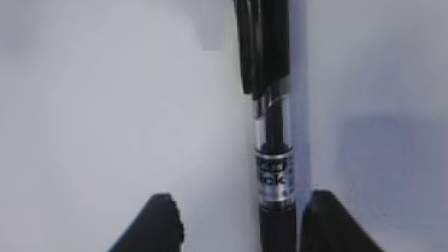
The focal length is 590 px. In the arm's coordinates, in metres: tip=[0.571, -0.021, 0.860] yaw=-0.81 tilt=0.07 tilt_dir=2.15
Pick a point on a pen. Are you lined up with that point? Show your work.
Pen: pixel (267, 97)
Going straight down, the gripper lands at: (246, 100)
Gap right in the image ≈ 0.006 m
Gap up in the image ≈ 0.002 m
Image right, in the arm's axes = (cos(yaw), sin(yaw)) = (cos(-0.81), sin(-0.81)) = (0.689, -0.724)
Image up, in the arm's axes = (-sin(yaw), cos(yaw)) = (0.724, 0.689)
Move = gap right × image right + gap up × image up = 0.006 × (0.689, -0.724) + 0.002 × (0.724, 0.689) = (0.006, -0.003) m
Target = tip + move = (0.571, -0.021) + (0.006, -0.003) = (0.577, -0.024) m
Distance to move = √(0.006² + (-0.003)²) = 0.007 m
Lined up (within 0.02 m)? 0.007 < 0.02, so yes
